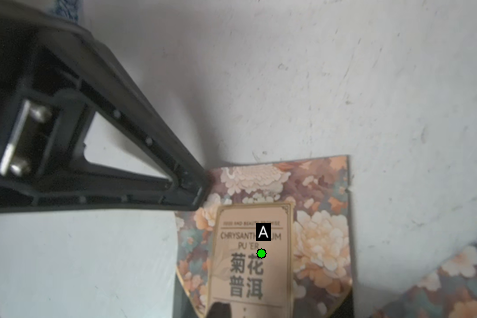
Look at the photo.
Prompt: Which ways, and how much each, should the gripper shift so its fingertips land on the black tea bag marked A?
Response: right by 0.2 inches, up by 0.0 inches and forward by 0.8 inches

